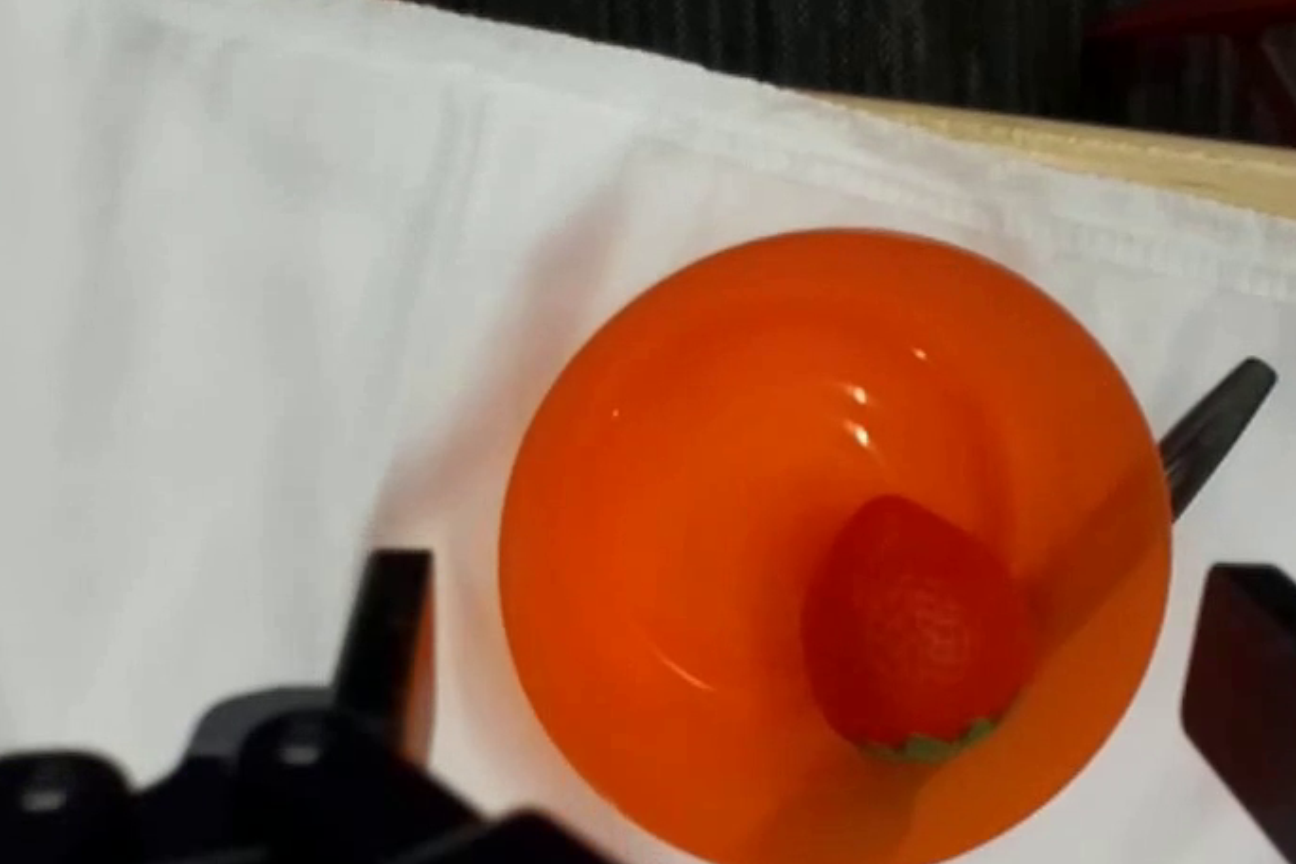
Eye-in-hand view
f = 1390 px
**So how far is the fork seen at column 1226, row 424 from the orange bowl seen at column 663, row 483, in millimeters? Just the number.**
119

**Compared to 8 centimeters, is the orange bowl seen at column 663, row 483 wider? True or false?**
True

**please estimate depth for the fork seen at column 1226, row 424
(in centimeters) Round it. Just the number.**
29

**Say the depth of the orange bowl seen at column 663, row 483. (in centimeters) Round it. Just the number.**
27

